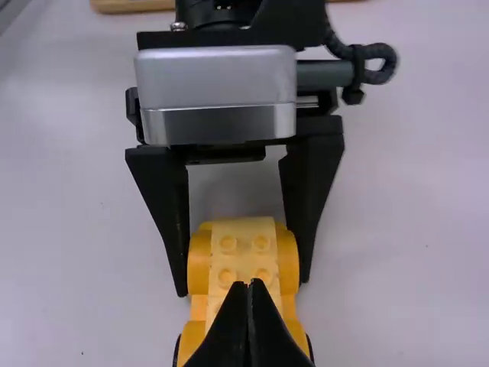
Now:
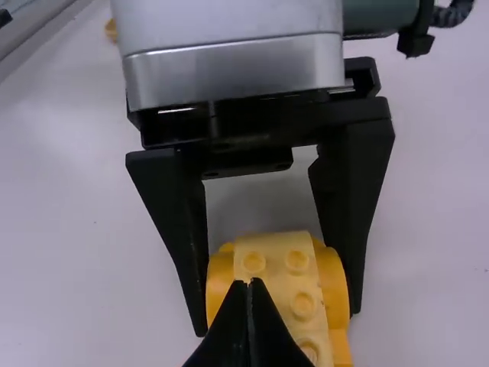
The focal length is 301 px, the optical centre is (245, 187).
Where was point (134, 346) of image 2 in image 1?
[147, 324]
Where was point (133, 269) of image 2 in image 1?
[141, 260]
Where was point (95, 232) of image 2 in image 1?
[105, 226]
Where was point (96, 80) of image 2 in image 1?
[90, 69]
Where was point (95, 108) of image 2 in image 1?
[92, 100]
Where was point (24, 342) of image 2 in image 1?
[54, 320]
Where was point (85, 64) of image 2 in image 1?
[77, 50]
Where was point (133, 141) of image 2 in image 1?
[132, 138]
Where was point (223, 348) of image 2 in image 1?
on the gripper
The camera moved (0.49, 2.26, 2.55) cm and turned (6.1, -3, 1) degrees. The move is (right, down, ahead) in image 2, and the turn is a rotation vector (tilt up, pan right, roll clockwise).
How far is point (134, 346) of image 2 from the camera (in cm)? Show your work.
Same point in image 1: (147, 324)
Lens distortion: small
Without the rotation = (147, 324) rotated by (-6.1, 3, -1) degrees = (162, 364)
Shift in x = 162 - 134 = 28 px
Pixels from centre = 162 - 245 = -83 px
Depth = (focal length × move right - pixels from centre × move ahead) / shift = (301 × 0.49 - (-83) × 2.55) / 28 = (147.49 - (-211.65)) / 28 = 359.14 / 28 = 12.8 cm
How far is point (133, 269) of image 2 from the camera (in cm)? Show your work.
Same point in image 1: (141, 260)
Lens distortion: small
Without the rotation = (141, 260) rotated by (-6.1, 3, -1) degrees = (157, 295)
Shift in y = 295 - 269 = 26 px
Pixels from centre = 295 - 187 = 108 px
Depth = (focal length × move down - pixels from centre × move ahead) / shift = (301 × 2.26 - 108 × 2.55) / 26 = (680.26 - 275.4) / 26 = 404.86 / 26 = 15.6 cm
